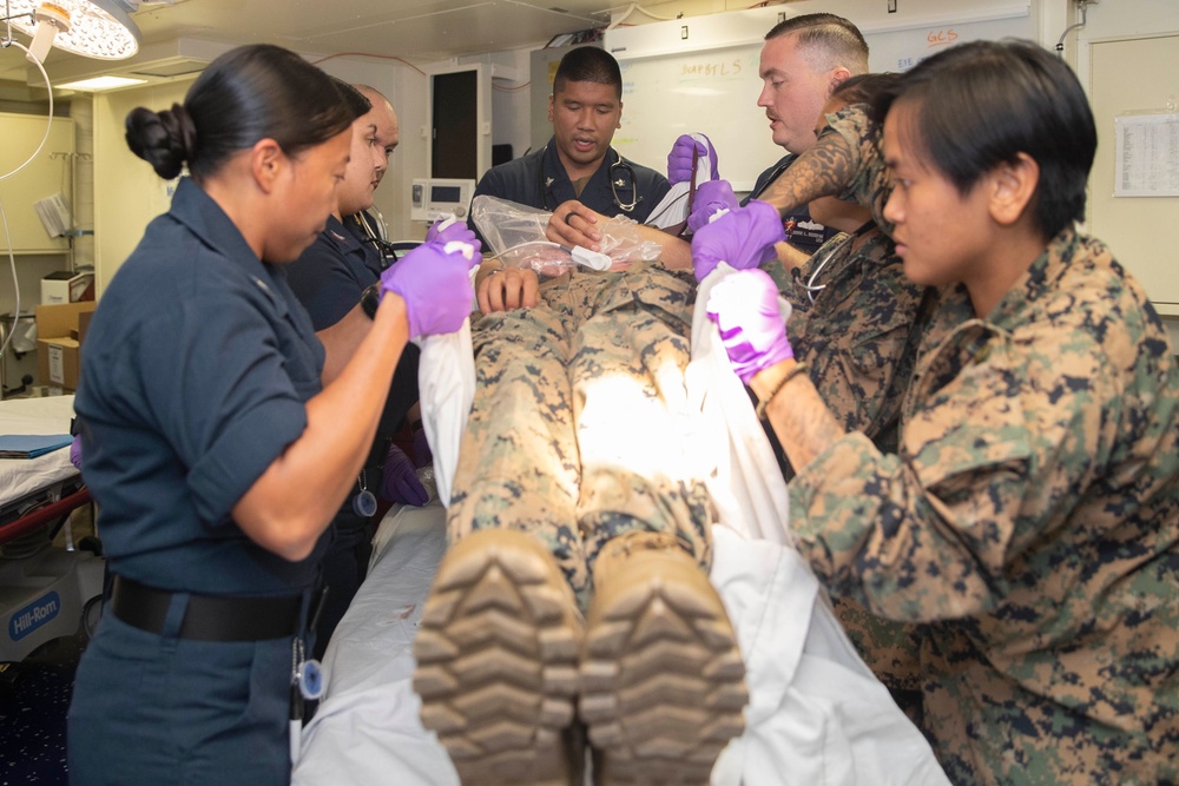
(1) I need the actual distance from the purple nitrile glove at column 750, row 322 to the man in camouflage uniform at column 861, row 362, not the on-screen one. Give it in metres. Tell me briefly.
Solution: Somewhere around 0.19 m.
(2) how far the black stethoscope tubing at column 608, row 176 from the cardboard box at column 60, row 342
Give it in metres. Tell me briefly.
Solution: Best guess: 1.85 m.
